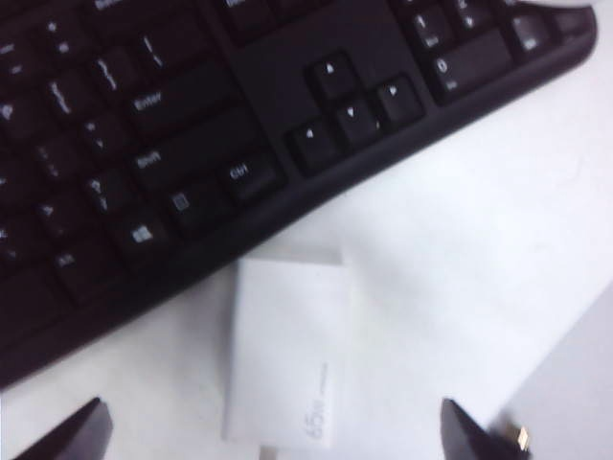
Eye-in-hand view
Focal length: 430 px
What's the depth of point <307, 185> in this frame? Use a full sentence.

Point <307, 185> is at a depth of 17.3 centimeters.

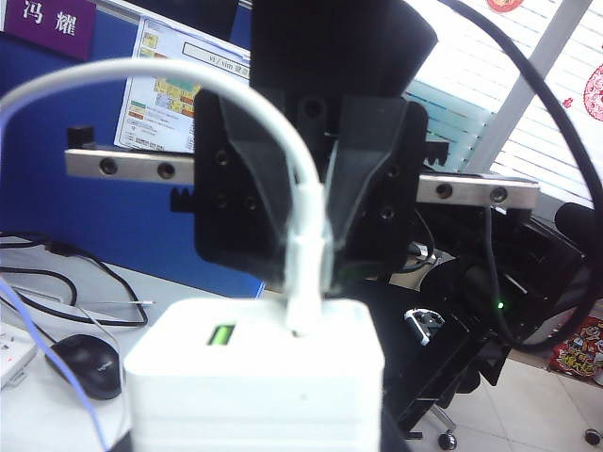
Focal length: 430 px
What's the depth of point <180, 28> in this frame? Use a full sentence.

Point <180, 28> is at a depth of 62.6 centimeters.

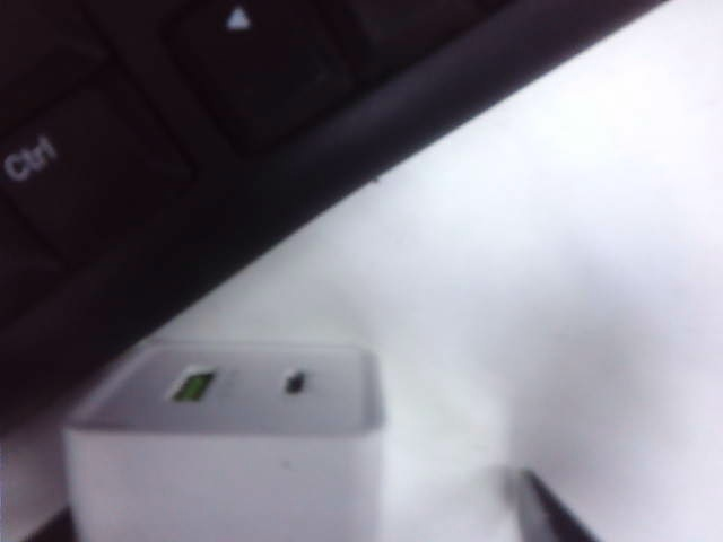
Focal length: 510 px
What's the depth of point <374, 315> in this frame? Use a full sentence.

Point <374, 315> is at a depth of 9.2 centimeters.

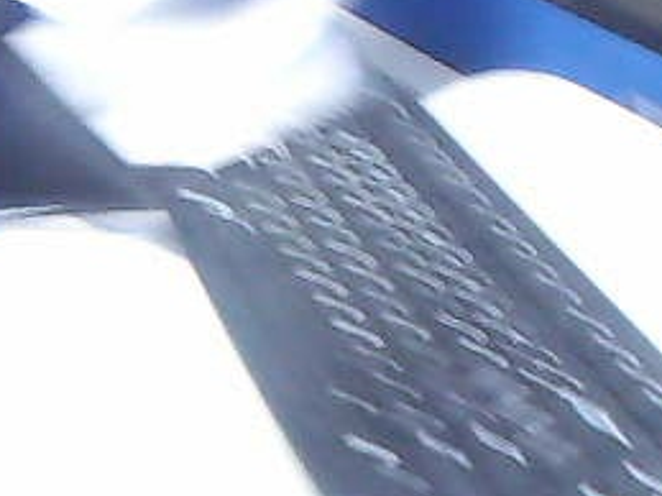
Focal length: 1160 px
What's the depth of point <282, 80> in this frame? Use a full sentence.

Point <282, 80> is at a depth of 73.2 centimeters.

